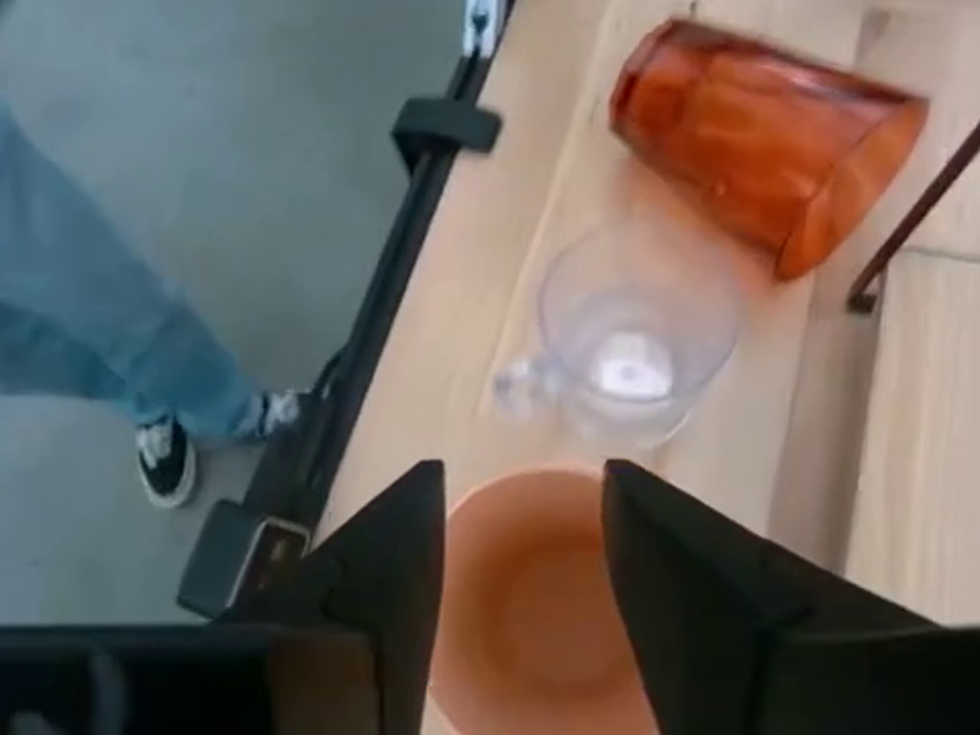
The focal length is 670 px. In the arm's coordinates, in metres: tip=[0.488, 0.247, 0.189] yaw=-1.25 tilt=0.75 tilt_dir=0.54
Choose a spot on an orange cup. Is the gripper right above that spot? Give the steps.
Orange cup: at (768, 129)
Spot straight below the gripper: (580, 574)
Gap right in the image: about 0.088 m
Gap up in the image: about 0.169 m
Image right, in the arm's axes = (cos(yaw), sin(yaw)) = (cos(-1.25), sin(-1.25)) = (0.315, -0.949)
Image up, in the arm's axes = (-sin(yaw), cos(yaw)) = (0.949, 0.315)
Move = gap right * image right + gap up * image up = 0.088 * (0.315, -0.949) + 0.169 * (0.949, 0.315) = (0.188, -0.030) m
Target = tip + move = (0.488, 0.247) + (0.188, -0.030) = (0.676, 0.217) m
Length of the move = sqrt(0.188^2 + (-0.030)^2) = 0.190 m
Lined up (within 0.02 m)? 0.190 >= 0.02, so no
